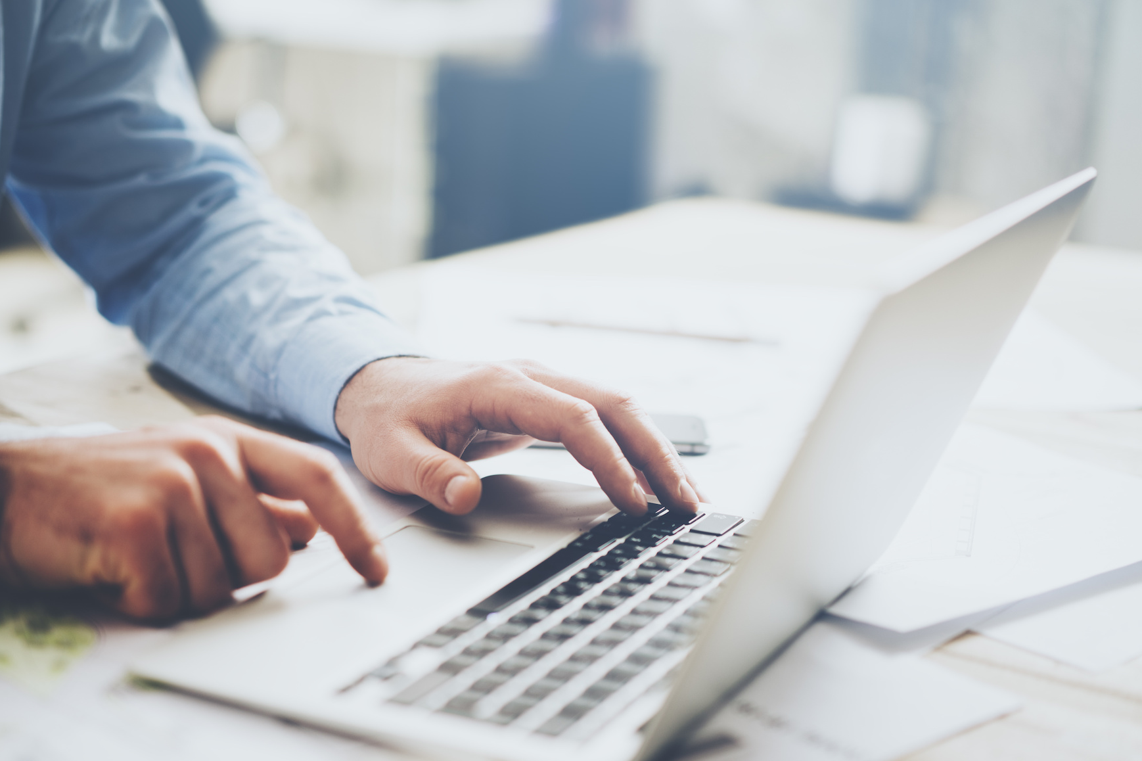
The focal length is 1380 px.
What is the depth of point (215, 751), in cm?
48.8
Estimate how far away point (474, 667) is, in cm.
51.6
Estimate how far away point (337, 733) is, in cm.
49.8
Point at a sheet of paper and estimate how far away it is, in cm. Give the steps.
Location: (863, 699)
Endpoints: (729, 704), (1018, 707)
Size in pixels = √((1018 − 729)² + (707 − 704)²) = 289 px
Physical size ≈ 11.4 cm
Depth = focal length × physical size ÷ size in pixels = 1380 × 11.4 ÷ 289 = 54.4 cm
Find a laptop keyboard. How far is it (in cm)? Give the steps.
Location: (574, 627)
Endpoints: (342, 690), (748, 540)
Size in pixels = √((748 − 342)² + (690 − 540)²) = 433 px
Physical size ≈ 17.0 cm
Depth = focal length × physical size ÷ size in pixels = 1380 × 17.0 ÷ 433 = 54.2 cm
